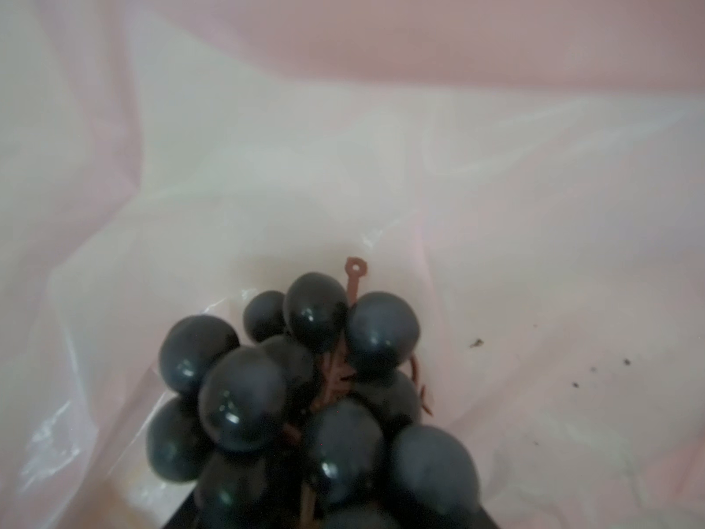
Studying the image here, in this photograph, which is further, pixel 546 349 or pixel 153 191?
pixel 153 191

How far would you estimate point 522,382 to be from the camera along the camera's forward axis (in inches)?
4.16

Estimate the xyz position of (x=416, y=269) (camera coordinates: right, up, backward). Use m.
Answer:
(0.024, -0.002, -0.117)

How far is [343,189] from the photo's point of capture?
12.7 centimetres

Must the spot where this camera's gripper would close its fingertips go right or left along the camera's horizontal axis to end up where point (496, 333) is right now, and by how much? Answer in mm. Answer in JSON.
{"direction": "right", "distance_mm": 60}

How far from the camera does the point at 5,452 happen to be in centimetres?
10.1

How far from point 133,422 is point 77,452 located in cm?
2.4

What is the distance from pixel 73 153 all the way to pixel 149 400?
0.119m

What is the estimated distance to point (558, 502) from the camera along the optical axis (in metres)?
0.096

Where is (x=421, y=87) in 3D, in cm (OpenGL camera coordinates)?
(3.0, 7.3, -13.9)

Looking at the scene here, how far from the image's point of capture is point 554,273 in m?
0.116

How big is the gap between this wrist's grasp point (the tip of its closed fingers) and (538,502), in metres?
0.070

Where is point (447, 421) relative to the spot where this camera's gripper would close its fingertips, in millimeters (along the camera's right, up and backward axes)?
(41, 5, -12)

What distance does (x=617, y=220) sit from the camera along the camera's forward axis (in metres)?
0.121

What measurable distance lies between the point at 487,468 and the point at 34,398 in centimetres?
17.3

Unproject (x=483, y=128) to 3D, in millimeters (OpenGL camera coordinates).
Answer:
(54, 53, -133)

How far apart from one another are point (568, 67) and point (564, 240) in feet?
0.243

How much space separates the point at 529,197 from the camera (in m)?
0.124

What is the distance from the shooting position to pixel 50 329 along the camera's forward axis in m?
0.113

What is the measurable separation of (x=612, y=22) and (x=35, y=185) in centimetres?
27.0

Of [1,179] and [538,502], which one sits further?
[1,179]

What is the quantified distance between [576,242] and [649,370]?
0.045 metres

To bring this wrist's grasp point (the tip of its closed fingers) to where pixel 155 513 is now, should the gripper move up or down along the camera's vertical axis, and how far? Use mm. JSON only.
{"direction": "down", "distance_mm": 27}

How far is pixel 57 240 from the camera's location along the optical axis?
12.4 cm

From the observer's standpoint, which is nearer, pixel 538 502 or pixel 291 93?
pixel 538 502
